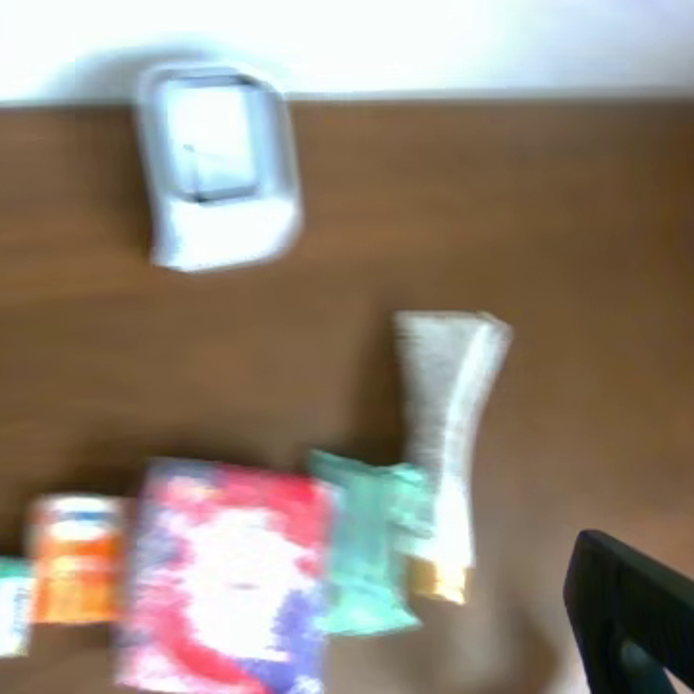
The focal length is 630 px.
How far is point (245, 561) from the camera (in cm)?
38.5
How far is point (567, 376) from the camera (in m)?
0.58
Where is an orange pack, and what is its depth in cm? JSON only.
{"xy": [78, 519], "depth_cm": 39.3}
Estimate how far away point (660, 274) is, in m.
0.65
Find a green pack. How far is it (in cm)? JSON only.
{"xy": [382, 492], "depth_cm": 45.3}
